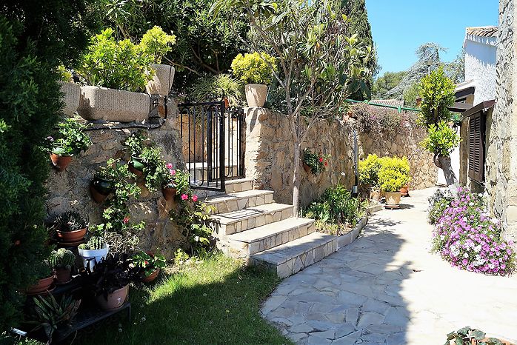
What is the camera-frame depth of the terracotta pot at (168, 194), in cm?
451.6
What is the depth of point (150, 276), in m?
3.873
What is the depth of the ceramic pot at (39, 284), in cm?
262.9
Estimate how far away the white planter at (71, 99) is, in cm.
347.7
